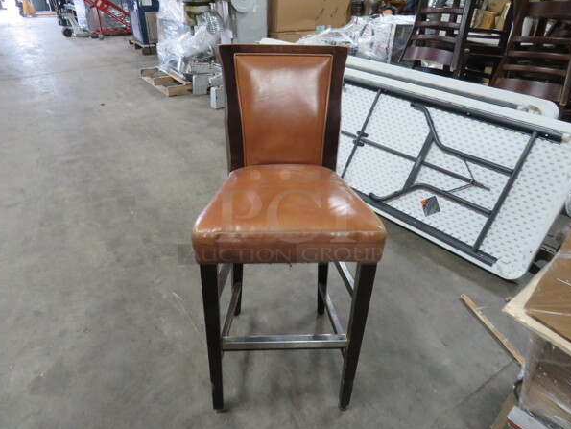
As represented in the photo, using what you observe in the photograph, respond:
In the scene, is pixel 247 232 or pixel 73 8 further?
pixel 73 8

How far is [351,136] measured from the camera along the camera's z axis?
2.08 metres

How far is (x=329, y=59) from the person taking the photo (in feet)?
3.19

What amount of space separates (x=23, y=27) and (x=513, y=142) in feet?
32.1

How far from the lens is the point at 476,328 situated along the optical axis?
1.34 metres

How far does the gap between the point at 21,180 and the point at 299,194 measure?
2116 mm

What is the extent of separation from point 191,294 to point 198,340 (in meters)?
0.23

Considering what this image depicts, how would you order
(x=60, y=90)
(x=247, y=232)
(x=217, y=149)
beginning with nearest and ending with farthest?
(x=247, y=232) → (x=217, y=149) → (x=60, y=90)

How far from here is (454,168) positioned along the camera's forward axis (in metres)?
1.68

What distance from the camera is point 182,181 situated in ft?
7.34

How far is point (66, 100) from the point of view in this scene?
3585mm

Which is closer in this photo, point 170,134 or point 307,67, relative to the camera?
point 307,67

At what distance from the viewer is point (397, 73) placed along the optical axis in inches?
75.7

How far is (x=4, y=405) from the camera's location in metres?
1.05

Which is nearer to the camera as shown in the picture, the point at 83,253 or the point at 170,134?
the point at 83,253

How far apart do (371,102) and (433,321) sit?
3.91 ft

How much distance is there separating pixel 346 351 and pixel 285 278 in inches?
24.2

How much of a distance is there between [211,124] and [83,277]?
196 centimetres

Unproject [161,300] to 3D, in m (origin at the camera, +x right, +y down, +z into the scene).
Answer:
(-0.49, 0.34, 1.41)

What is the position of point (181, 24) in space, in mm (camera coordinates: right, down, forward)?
(-1113, -2041, 3812)

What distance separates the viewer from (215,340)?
3.00 feet

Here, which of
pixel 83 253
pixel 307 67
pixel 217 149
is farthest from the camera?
pixel 217 149

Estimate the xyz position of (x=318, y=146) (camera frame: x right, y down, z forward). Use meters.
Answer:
(0.10, -0.20, 1.05)
